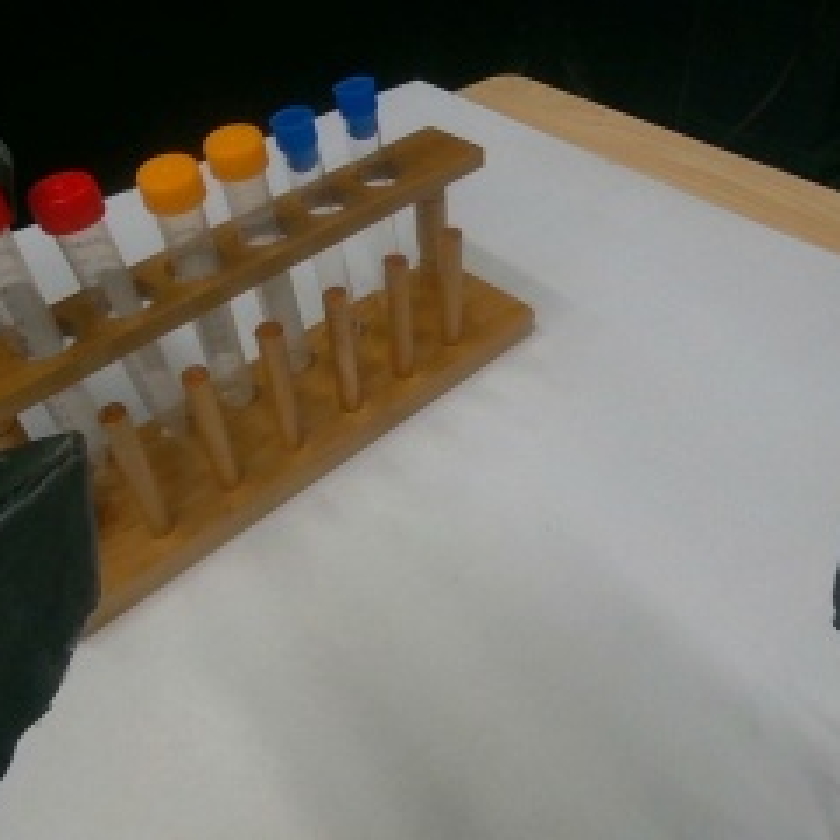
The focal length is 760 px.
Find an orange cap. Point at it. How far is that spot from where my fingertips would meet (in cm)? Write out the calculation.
Where the fingertips would meet: pixel (447, 463), depth ≈ 11.2 cm
Orange cap: pixel (169, 176), depth ≈ 24.3 cm
Ahead = object depth - fingertip depth = 24.3 - 11.2 = 13.1 cm
Right of the fingertips ≈ -7.9 cm
Down from the fingertips ≈ -8.4 cm
Total distance = √(ahead² + right² + down²) = √(13.1² + (-7.9)² + (-8.4)²) = 17.5 cm
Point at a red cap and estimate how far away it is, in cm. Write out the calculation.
Pixel: (64, 201)
Opposite edges: (29, 203), (103, 203)
Size in the image = 103 - 29 = 74 px
Actual size ≈ 2.2 cm
Depth = focal length × actual size / size in the image = 760 × 2.2 / 74 = 22.6 cm
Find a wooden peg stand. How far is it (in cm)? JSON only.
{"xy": [435, 323], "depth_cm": 35.3}
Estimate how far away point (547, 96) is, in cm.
61.4
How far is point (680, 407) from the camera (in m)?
0.326
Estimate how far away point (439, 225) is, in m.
0.346
